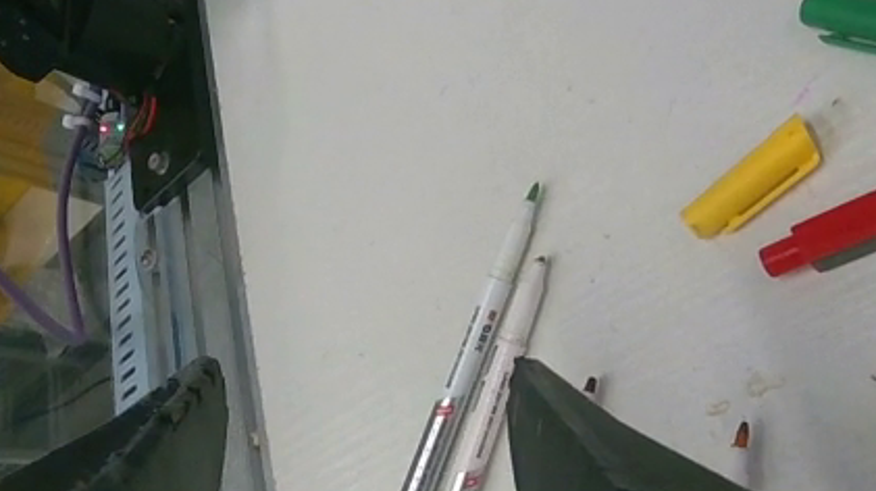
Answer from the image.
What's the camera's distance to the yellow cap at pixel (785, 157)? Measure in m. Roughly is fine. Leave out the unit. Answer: 0.22
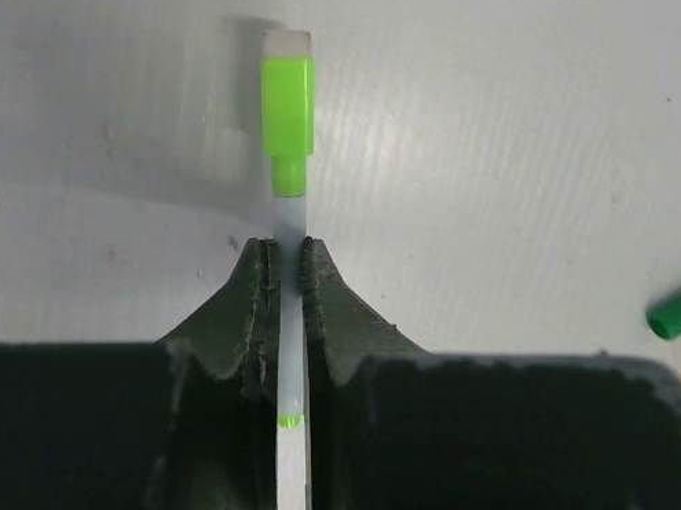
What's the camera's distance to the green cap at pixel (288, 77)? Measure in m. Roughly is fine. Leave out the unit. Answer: 0.13
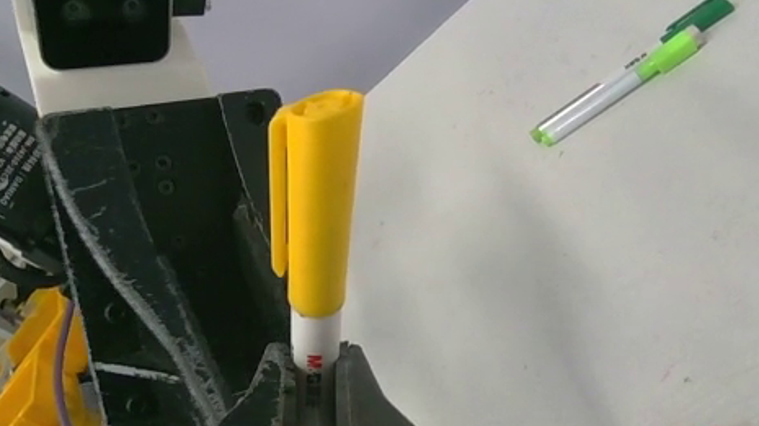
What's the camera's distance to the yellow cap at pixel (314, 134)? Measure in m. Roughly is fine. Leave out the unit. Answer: 0.10
